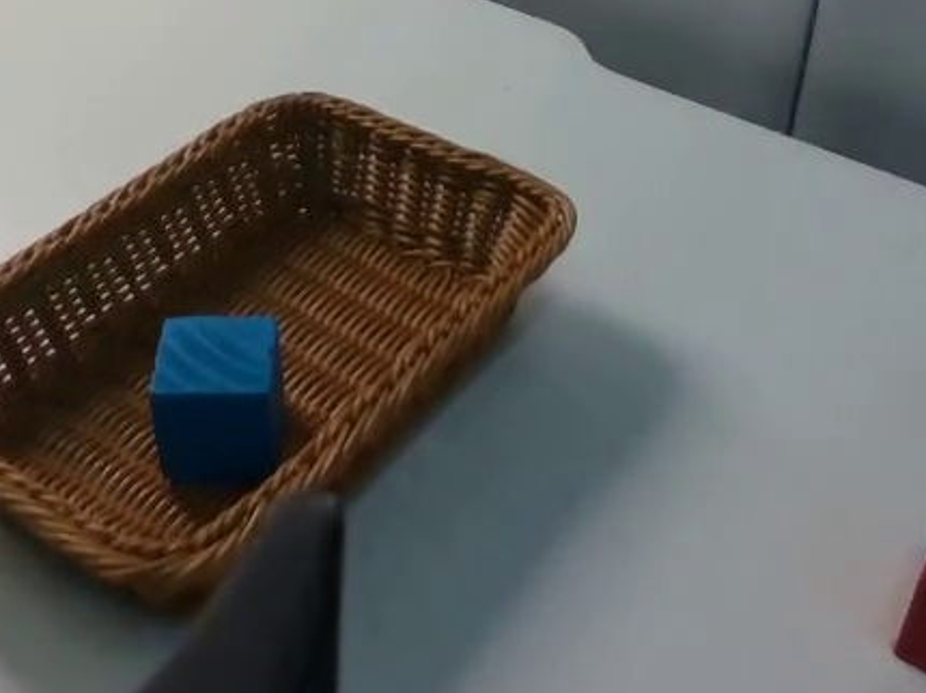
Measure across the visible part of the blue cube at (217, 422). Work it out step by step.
Actual size ≈ 7.1 cm
Endpoints: (217, 317), (217, 485)
Apparent size = 485 − 317 = 168 px
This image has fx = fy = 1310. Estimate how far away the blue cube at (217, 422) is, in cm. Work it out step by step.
Distance from the camera = focal length × actual size ÷ apparent size = 1310 × 7.1 ÷ 168 = 55.4 cm
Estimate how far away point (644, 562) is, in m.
0.55
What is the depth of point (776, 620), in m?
0.52
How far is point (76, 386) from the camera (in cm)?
61.2
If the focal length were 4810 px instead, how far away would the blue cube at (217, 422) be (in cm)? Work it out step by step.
Distance from the camera = focal length × actual size ÷ apparent size = 4810 × 7.1 ÷ 168 = 203.3 cm
